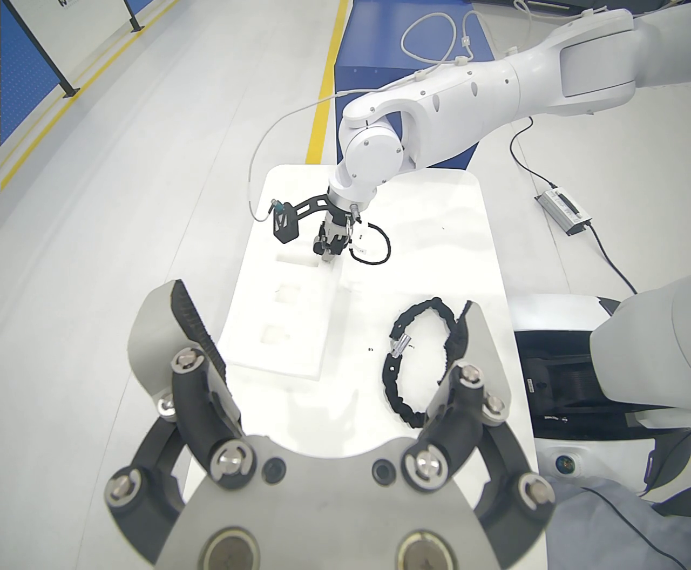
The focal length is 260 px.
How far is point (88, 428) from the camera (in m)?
1.021
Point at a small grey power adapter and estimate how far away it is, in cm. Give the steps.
Location: (555, 201)
Endpoints: (547, 190), (583, 230)
Apparent size = √((583 − 547)² + (230 − 190)²) = 54 px
Real size ≈ 29.0 cm
Distance = focal length × real size / apparent size = 260 × 29.0 / 54 = 139.6 cm
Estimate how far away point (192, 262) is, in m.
1.364
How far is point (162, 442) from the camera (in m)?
0.076
